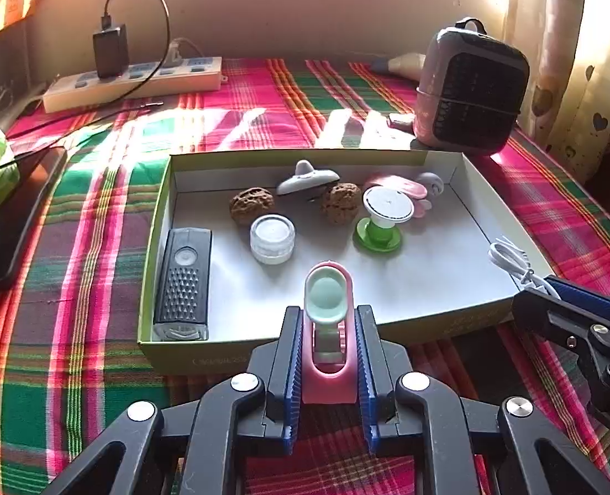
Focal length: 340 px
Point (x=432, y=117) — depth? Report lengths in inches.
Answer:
12.0 in from the camera.
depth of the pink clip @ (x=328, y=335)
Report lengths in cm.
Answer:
10.9 cm, roughly.
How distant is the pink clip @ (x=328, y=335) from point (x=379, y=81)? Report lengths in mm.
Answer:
About 478 mm, straight-line.
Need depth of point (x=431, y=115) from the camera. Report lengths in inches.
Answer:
The camera is 11.9 in from point (x=431, y=115).
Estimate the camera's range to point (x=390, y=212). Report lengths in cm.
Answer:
20.6 cm, roughly.
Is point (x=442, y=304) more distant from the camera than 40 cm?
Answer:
no
